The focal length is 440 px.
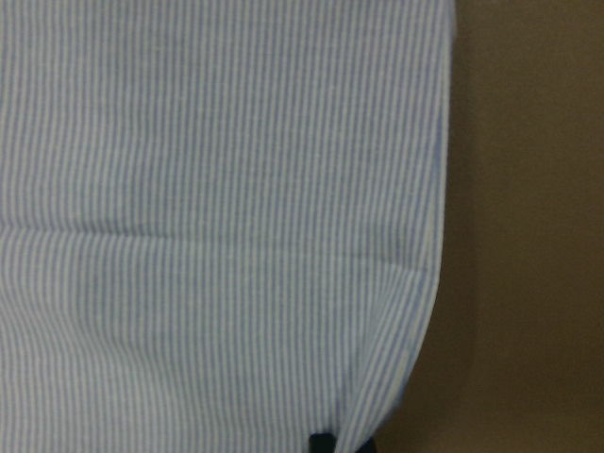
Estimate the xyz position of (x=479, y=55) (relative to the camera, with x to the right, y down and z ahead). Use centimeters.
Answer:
(5.8, -5.6, 14.2)

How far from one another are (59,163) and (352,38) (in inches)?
4.19

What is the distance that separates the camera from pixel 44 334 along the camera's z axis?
154 mm

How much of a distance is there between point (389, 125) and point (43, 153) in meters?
0.117

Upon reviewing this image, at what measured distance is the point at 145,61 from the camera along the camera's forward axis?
14.5 centimetres

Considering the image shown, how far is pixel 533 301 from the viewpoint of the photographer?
0.489ft

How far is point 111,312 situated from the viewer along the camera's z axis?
0.150m

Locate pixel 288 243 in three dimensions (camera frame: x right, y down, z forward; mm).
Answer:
(-5, 6, 149)

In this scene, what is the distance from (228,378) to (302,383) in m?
0.026

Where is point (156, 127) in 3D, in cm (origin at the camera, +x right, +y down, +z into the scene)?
(-4.9, -3.3, 14.7)

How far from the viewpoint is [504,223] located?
0.147 metres

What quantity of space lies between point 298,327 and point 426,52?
101mm

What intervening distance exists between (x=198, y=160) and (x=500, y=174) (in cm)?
10.1

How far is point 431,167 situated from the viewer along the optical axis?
0.472ft

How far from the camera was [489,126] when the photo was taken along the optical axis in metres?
0.144

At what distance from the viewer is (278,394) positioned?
153 mm

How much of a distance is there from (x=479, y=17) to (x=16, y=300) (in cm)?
18.3

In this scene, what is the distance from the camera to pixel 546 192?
0.479ft
